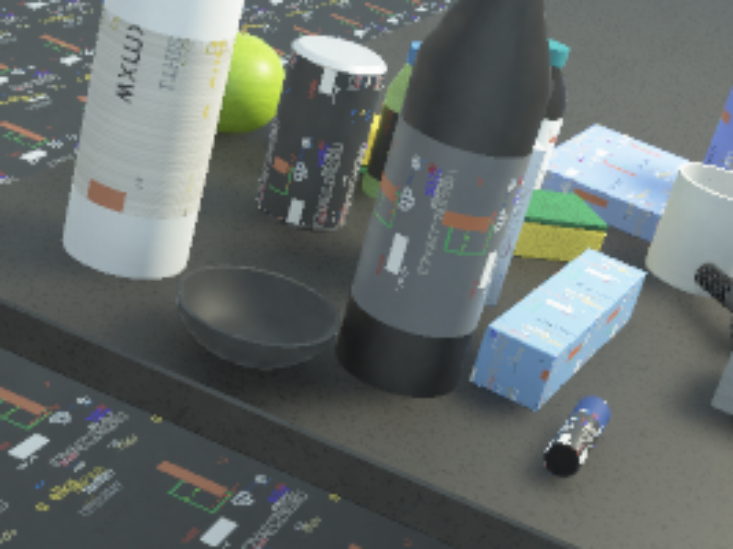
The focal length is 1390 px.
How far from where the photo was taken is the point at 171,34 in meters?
0.779

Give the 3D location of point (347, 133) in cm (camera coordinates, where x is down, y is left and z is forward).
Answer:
(-9.5, 1.3, 94.5)

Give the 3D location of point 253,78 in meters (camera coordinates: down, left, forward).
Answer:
(-0.148, 0.085, 1.070)

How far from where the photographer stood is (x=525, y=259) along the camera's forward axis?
103.2 cm

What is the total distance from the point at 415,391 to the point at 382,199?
0.112m

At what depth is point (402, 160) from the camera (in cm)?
75.2

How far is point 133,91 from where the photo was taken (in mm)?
794

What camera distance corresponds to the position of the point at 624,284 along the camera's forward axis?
0.930 m

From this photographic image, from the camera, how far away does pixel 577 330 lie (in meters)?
0.840

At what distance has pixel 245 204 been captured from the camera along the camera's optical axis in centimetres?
98.9

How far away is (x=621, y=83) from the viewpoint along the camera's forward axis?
161.0 centimetres

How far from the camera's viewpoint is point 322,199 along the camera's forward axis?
0.962m

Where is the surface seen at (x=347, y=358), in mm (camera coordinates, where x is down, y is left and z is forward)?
(48, 11, 801)
